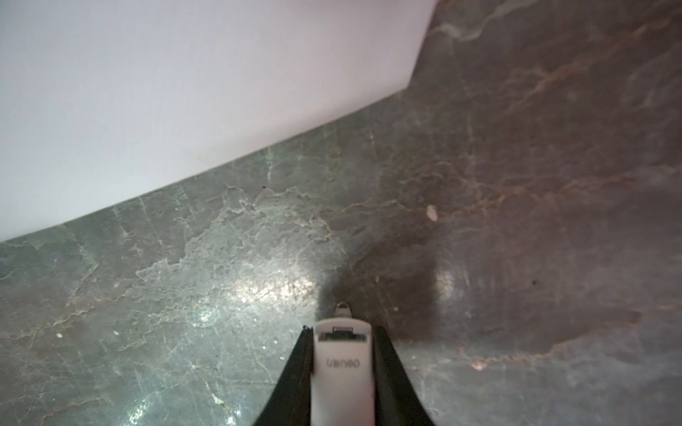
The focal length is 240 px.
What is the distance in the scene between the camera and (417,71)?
7.9 cm

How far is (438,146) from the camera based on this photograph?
0.273 ft

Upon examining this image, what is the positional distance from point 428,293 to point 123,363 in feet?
0.539

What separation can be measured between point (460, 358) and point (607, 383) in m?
0.055

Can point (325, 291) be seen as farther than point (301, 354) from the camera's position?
Yes

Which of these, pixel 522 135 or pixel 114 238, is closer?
pixel 522 135

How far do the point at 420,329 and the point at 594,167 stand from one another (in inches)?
3.16

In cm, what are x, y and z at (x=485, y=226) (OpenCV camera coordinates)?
(5.4, 0.6, 8.7)

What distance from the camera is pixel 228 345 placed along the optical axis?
0.117 metres

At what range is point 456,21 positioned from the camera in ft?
0.244

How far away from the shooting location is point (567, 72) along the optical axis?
0.073 m

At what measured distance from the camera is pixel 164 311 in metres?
0.118

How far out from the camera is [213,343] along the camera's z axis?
118 millimetres

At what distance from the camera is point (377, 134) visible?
0.085 metres

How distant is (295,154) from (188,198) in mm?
51

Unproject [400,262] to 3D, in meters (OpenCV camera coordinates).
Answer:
(0.025, 0.020, 0.095)
